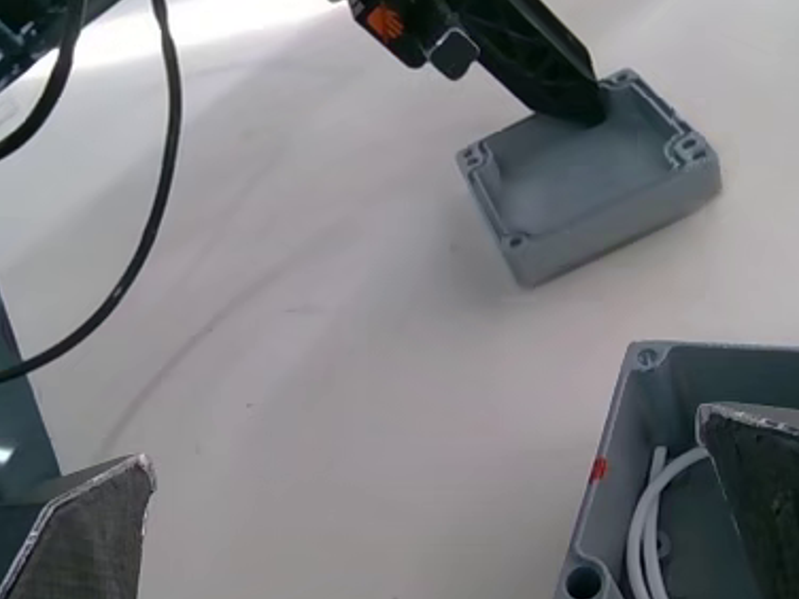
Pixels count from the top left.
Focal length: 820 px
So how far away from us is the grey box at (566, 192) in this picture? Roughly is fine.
approx. 30 cm
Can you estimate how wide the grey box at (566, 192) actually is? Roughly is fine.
approx. 8 cm
